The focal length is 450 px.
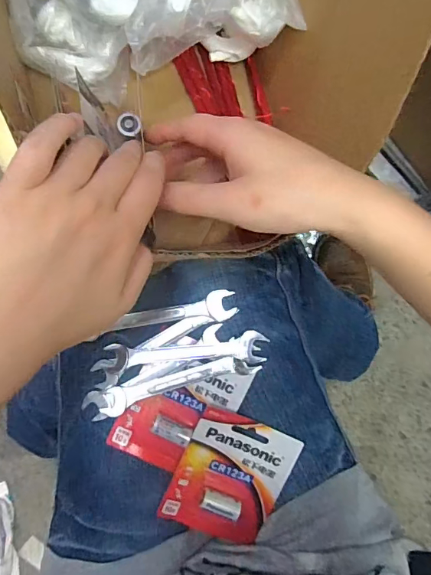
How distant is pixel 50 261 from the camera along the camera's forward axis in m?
0.20

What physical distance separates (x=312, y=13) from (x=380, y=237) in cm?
20.0

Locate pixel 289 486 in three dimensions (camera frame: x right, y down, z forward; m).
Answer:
(0.064, 0.172, 0.400)

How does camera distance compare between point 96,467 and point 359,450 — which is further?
point 359,450

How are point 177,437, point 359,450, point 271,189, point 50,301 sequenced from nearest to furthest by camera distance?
point 50,301, point 271,189, point 177,437, point 359,450

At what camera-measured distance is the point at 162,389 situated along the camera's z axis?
1.283 ft

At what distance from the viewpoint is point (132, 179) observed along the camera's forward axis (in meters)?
0.24

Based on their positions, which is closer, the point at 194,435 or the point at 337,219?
the point at 337,219

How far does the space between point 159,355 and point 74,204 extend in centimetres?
20.9

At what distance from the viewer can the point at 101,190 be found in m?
0.22

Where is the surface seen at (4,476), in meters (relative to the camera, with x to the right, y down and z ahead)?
(-0.369, 0.330, 0.801)

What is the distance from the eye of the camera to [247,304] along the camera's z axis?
397 millimetres

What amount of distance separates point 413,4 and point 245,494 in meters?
0.38

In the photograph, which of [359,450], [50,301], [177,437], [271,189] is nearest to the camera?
[50,301]

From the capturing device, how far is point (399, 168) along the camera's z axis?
690 mm

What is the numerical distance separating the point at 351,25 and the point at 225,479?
0.37 m

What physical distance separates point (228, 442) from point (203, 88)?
0.31m

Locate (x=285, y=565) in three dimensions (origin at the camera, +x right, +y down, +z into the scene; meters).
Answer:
(0.059, 0.232, 0.389)

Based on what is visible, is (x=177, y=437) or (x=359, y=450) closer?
(x=177, y=437)

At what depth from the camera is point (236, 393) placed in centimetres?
39.6

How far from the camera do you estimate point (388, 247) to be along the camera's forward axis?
0.726 ft

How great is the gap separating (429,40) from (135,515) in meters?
0.41

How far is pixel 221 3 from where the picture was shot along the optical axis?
294 mm
